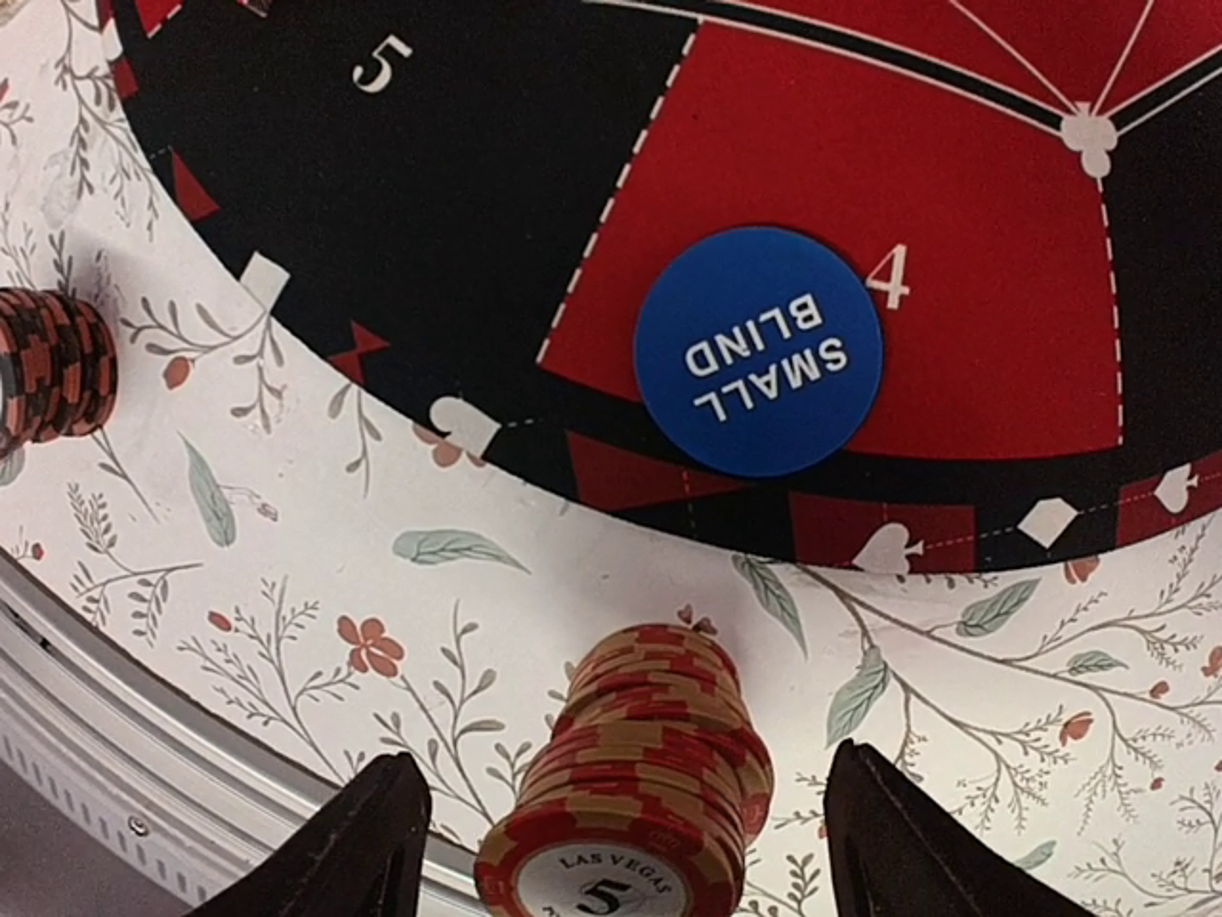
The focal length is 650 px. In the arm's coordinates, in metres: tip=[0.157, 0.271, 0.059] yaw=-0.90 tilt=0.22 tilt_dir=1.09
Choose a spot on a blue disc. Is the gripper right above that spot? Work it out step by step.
Blue disc: pixel (757, 352)
Where the gripper would land: (623, 788)
Gap right in the picture ~ 0.023 m
Gap up in the picture ~ 0.063 m
Picture right, in the arm's axes = (cos(yaw), sin(yaw)) = (cos(-0.90), sin(-0.90)) = (0.622, -0.783)
Picture up, in the arm's axes = (-sin(yaw), cos(yaw)) = (0.783, 0.622)
Move = gap right * picture right + gap up * picture up = 0.023 * (0.622, -0.783) + 0.063 * (0.783, 0.622) = (0.064, 0.021) m
Target = tip + move = (0.157, 0.271) + (0.064, 0.021) = (0.221, 0.292) m
Length of the move = sqrt(0.064**2 + 0.021**2) = 0.067 m
Lined up (within 0.02 m)? 0.067 >= 0.02, so no
